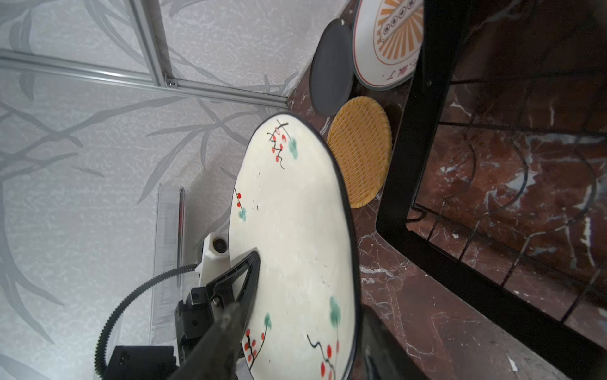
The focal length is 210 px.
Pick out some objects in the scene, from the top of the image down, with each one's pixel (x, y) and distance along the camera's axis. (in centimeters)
white orange patterned plate: [388, 34]; 32.1 cm
dark gray plate: [331, 74]; 45.6 cm
yellow woven basket: [359, 138]; 38.1 cm
black metal rack: [409, 226]; 29.7 cm

